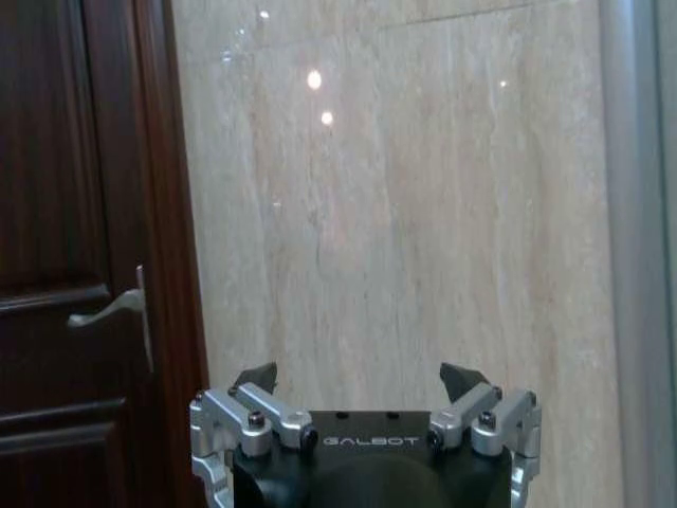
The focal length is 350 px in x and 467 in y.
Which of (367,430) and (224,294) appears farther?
(224,294)

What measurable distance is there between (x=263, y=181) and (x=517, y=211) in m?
0.318

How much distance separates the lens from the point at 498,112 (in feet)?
1.372

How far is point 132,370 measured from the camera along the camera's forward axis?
1.852 ft

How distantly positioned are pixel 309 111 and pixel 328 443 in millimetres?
360

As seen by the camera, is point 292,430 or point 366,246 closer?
point 292,430

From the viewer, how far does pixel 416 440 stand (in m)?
0.131

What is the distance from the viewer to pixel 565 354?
16.59 inches

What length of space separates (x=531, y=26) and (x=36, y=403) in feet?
2.805

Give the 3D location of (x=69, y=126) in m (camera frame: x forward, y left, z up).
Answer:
(0.557, 0.439, 0.163)

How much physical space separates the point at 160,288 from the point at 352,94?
0.304m

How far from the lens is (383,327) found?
437 millimetres

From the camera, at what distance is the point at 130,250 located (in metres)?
0.557

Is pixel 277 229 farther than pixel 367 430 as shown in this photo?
Yes

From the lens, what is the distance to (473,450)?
0.134 meters

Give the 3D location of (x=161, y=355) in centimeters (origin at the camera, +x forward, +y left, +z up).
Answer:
(44.1, 22.9, -9.1)

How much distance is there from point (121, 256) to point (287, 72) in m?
0.359

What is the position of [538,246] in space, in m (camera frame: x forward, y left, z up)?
(0.420, -0.245, 0.013)

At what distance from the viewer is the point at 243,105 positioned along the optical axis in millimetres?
439

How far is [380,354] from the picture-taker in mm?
439

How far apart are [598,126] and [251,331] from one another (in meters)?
0.468
